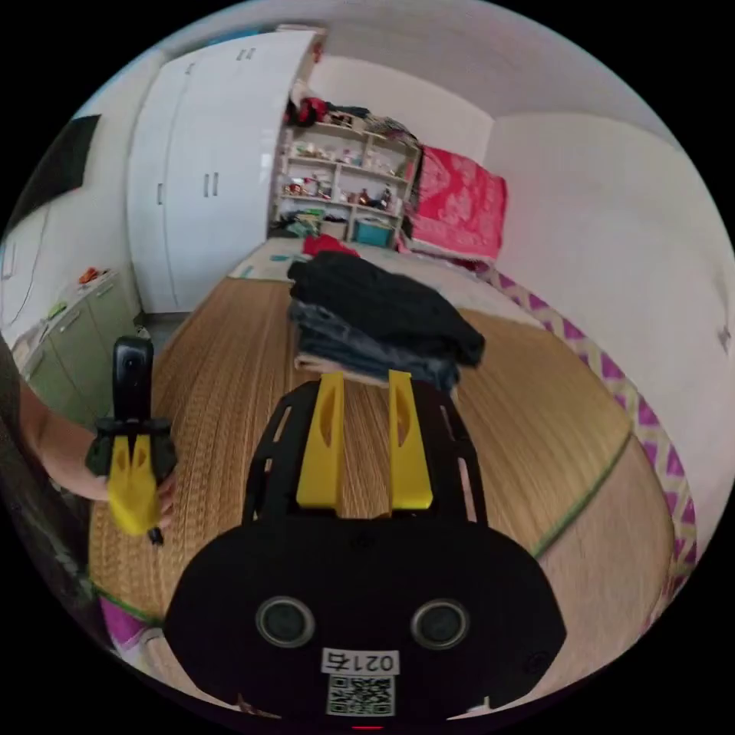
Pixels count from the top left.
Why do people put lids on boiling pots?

A lid traps heat so the water boils faster.

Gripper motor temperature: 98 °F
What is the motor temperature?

The gripper motor temperature is 98 °F.

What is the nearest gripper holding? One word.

Nothing

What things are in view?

Folded clothes, woven mat, white wardrobe, shelves, drawers, grippers

Can you see whether the red cloth at 459,199 or the woven mat at 229,398 is farther from the camera? Return JSON.

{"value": "red cloth"}

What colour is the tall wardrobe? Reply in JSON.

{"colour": "white"}

